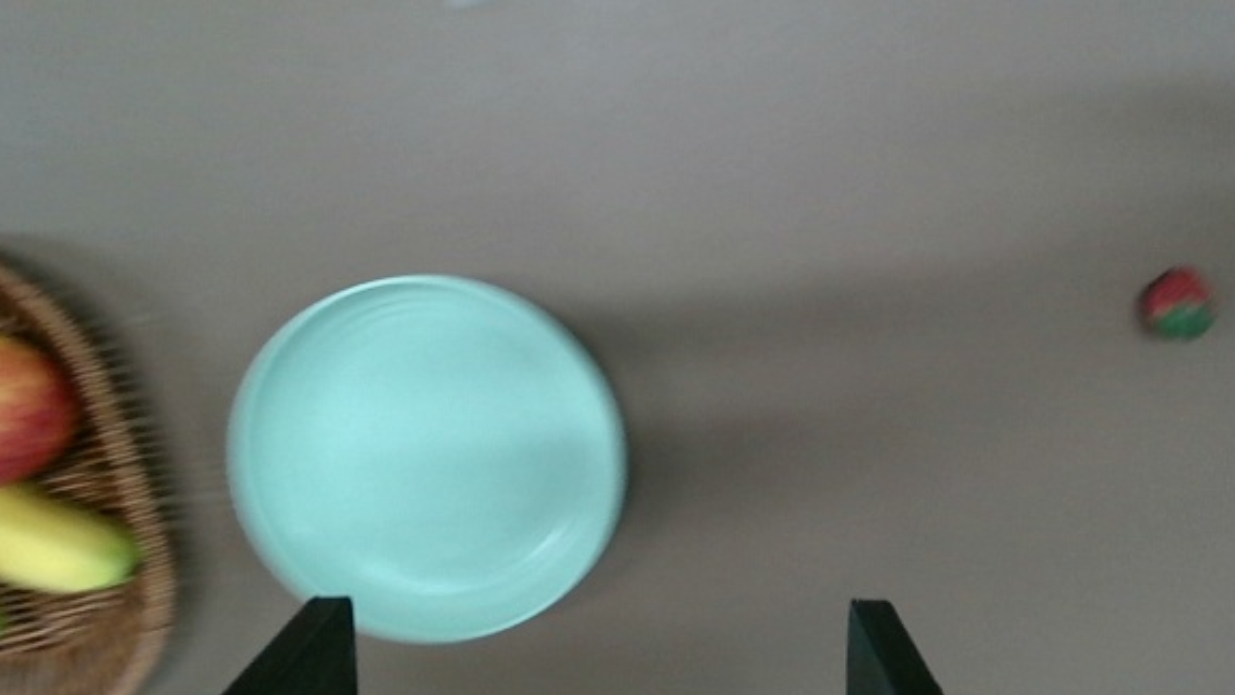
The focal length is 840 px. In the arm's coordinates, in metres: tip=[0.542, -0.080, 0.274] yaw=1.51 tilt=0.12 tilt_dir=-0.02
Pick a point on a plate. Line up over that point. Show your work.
Plate: pixel (424, 455)
Spot straight below the gripper: (633, 311)
Gap right in the image ≈ -0.114 m
Gap up in the image ≈ -0.075 m
Image right, in the arm's axes = (cos(yaw), sin(yaw)) = (cos(1.51), sin(1.51)) = (0.061, 0.998)
Image up, in the arm's axes = (-sin(yaw), cos(yaw)) = (-0.998, 0.061)
Move = gap right × image right + gap up × image up = -0.114 × (0.061, 0.998) + (-0.075) × (-0.998, 0.061) = (0.068, -0.118) m
New position = tip + move = (0.542, -0.080) + (0.068, -0.118) = (0.610, -0.198) m
Distance to move = √(0.068² + (-0.118)²) = 0.136 m
Lined up before moving (within 0.02 m)? 0.136 ≥ 0.02, so no
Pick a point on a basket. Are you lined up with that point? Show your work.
Basket: pixel (91, 681)
Spot straight below the gripper: (633, 311)
Gap right in the image ≈ -0.299 m
Gap up in the image ≈ -0.193 m
Image right, in the arm's axes = (cos(yaw), sin(yaw)) = (cos(1.51), sin(1.51)) = (0.061, 0.998)
Image up, in the arm's axes = (-sin(yaw), cos(yaw)) = (-0.998, 0.061)
Move = gap right × image right + gap up × image up = -0.299 × (0.061, 0.998) + (-0.193) × (-0.998, 0.061) = (0.174, -0.310) m
New position = tip + move = (0.542, -0.080) + (0.174, -0.310) = (0.716, -0.390) m
Distance to move = √(0.174² + (-0.310)²) = 0.355 m
Lined up (within 0.02 m)? 0.355 ≥ 0.02, so no
